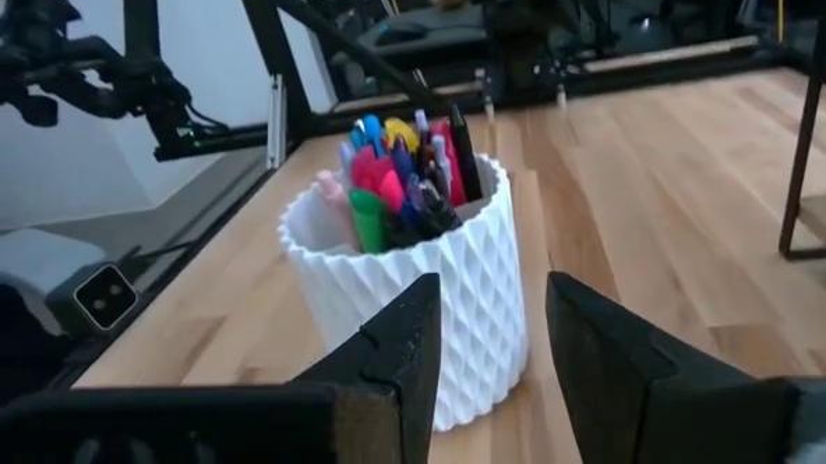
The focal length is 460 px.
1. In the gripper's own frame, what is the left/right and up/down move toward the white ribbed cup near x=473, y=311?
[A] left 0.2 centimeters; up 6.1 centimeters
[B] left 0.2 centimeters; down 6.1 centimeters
[B] left 0.2 centimeters; down 6.1 centimeters
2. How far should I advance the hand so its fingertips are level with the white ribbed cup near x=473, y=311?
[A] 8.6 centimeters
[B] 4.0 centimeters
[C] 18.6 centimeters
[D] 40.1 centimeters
[A] 8.6 centimeters
